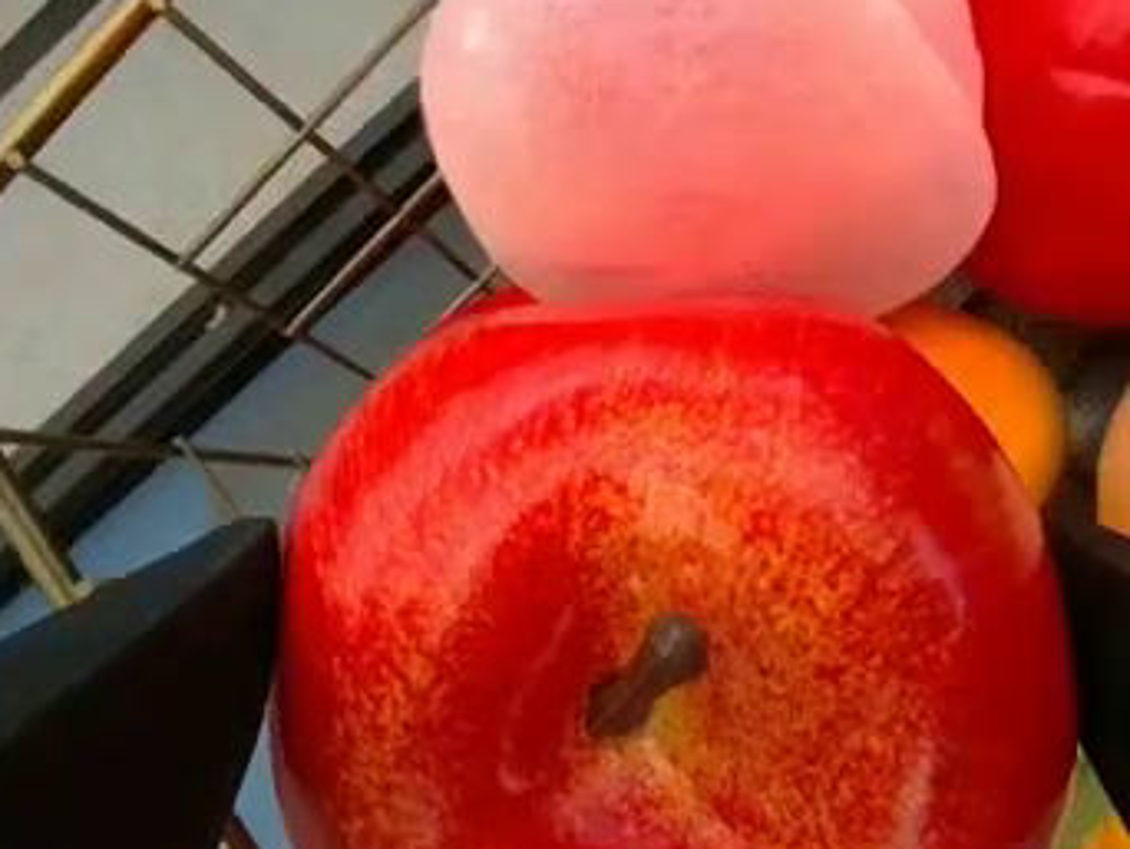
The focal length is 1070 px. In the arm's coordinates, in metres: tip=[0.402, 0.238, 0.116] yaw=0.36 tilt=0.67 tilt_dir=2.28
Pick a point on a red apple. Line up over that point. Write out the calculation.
Red apple: at (665, 659)
Going straight down, the gripper lands at: (656, 577)
Gap right in the image ~ 0.004 m
Gap up in the image ~ -0.009 m
Image right, in the arm's axes = (cos(yaw), sin(yaw)) = (cos(0.36), sin(0.36)) = (0.936, 0.352)
Image up, in the arm's axes = (-sin(yaw), cos(yaw)) = (-0.352, 0.936)
Move = gap right * image right + gap up * image up = 0.004 * (0.936, 0.352) + (-0.009) * (-0.352, 0.936) = (0.007, -0.007) m
Goal = tip + move = (0.402, 0.238) + (0.007, -0.007) = (0.409, 0.231) m
Distance to move = sqrt(0.007**2 + (-0.007)**2) = 0.010 m
Lined up before the move (within 0.02 m)? 0.010 < 0.02, so yes
